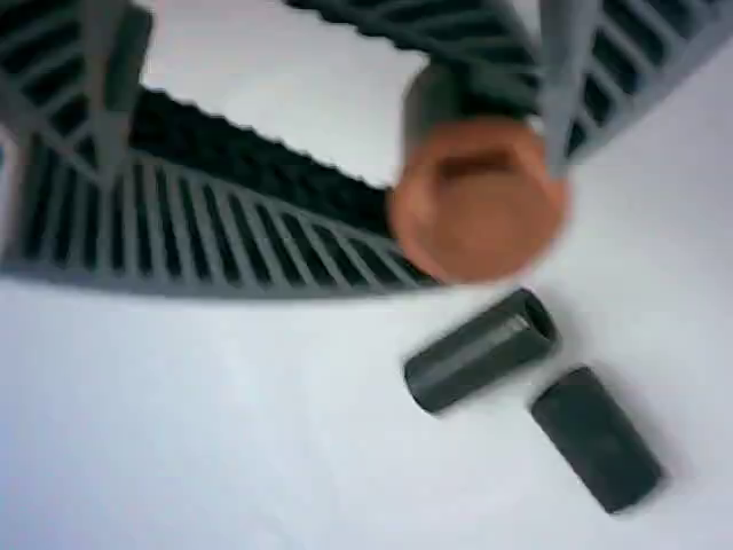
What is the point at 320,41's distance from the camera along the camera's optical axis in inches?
11.27

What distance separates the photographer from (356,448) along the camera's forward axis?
0.240m

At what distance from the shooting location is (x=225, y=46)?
274 mm

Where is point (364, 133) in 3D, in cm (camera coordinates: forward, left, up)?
(27.7, -0.6, 7.2)

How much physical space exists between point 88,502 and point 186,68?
0.678 ft

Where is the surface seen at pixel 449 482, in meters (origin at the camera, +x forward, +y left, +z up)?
(0.246, -0.045, -0.101)

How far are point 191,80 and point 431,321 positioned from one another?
0.172 meters

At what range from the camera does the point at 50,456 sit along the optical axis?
0.713ft

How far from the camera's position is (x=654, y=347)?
281 mm

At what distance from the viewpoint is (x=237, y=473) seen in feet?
0.752

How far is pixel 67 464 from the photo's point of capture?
218 millimetres

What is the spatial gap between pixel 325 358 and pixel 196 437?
6.7 centimetres

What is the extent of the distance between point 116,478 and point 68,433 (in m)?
0.028

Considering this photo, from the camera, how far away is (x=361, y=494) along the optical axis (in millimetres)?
237

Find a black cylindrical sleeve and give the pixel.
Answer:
(482, 348)
